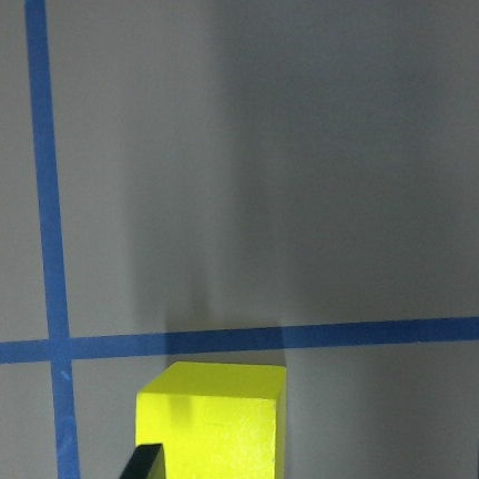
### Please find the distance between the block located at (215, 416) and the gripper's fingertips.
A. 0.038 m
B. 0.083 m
A

